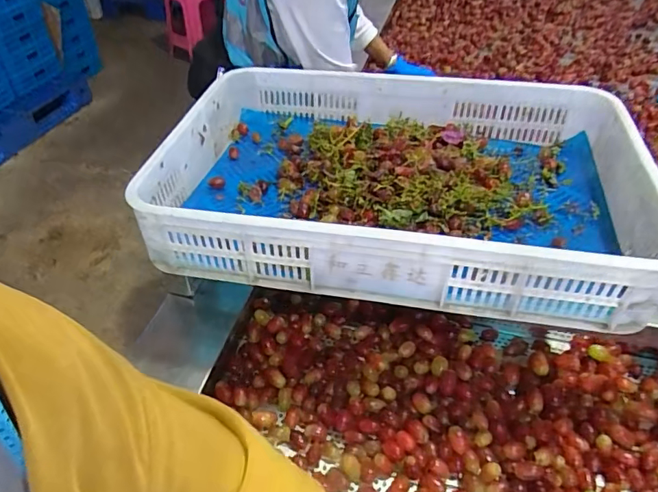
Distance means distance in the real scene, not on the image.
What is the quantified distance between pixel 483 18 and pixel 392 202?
61.35 inches

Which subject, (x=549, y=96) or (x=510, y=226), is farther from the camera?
(x=549, y=96)

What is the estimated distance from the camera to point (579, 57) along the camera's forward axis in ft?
5.12

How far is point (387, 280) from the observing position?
1.841 feet

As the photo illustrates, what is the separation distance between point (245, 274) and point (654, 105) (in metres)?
1.28

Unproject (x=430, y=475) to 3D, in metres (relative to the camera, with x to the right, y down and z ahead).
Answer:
(0.116, 0.266, 0.580)

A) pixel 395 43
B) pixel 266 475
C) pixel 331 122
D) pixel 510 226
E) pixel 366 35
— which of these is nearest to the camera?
pixel 266 475

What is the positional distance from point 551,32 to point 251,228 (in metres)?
1.70

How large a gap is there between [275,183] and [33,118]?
7.240 feet

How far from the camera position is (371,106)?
0.82 m

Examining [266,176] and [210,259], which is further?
[266,176]

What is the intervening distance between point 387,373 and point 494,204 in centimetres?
26.9

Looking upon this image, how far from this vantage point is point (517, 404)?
0.65m

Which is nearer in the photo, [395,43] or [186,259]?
[186,259]

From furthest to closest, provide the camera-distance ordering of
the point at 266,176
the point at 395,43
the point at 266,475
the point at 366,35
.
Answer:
the point at 395,43
the point at 366,35
the point at 266,176
the point at 266,475

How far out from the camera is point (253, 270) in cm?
58.5

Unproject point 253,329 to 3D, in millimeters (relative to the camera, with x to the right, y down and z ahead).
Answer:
(-109, 119, 708)

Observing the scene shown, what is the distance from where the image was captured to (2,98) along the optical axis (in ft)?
7.33

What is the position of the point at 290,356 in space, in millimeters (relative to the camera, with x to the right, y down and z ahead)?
(-53, 154, 688)

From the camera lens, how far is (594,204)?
0.67 m

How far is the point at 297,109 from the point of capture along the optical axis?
2.725 ft

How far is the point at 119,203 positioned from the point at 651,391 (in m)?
1.91

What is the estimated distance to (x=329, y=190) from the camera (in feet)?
2.25
